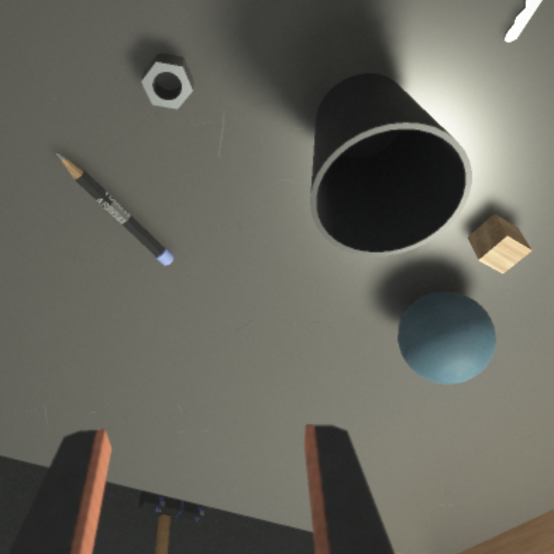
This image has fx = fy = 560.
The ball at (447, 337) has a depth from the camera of 414 mm.
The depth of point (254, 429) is 593 mm.
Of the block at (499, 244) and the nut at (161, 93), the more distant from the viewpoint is the block.
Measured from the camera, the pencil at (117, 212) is 378 mm away.
